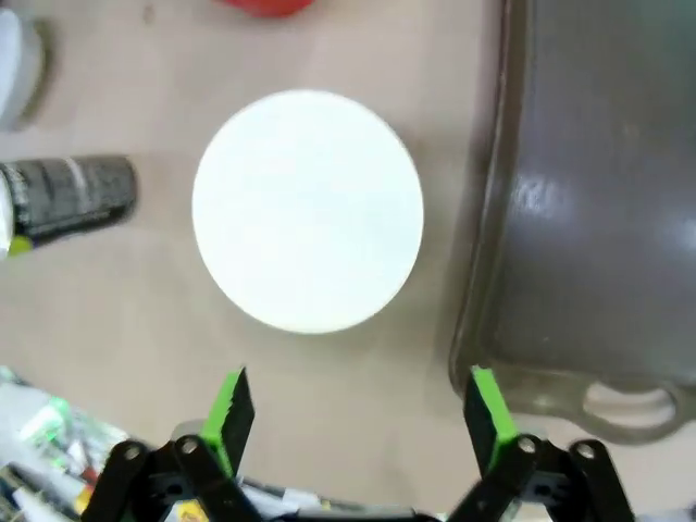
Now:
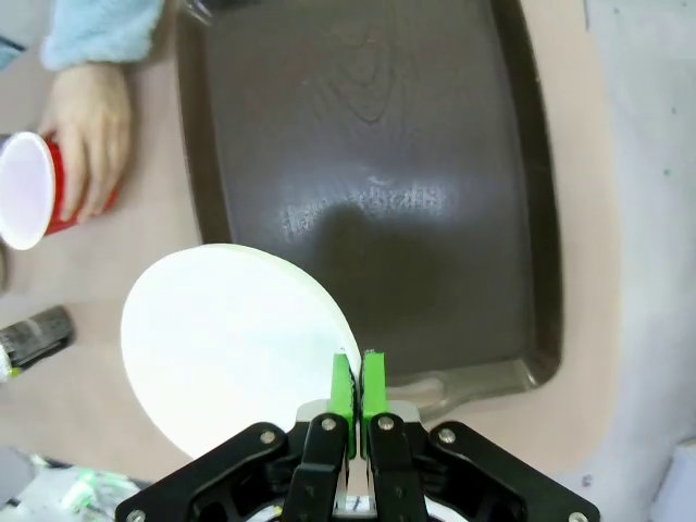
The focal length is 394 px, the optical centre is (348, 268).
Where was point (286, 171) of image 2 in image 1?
[616, 73]
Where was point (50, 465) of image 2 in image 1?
[18, 382]
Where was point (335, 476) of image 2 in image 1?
on the gripper
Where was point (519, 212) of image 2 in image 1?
out of view
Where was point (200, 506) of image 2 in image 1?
on the gripper
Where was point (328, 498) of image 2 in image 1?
on the gripper
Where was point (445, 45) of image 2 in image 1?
out of view
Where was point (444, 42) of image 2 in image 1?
out of view
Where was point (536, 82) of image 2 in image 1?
out of view
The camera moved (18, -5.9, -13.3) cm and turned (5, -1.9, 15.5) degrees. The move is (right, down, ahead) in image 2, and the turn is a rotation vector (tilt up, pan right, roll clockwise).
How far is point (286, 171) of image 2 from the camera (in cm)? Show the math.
In image 1: (616, 73)
Lens distortion: too large to triangulate
Depth by eye: about 31.2 cm
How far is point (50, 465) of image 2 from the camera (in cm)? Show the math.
In image 1: (18, 382)
Lens distortion: too large to triangulate
Depth by eye: about 60.8 cm
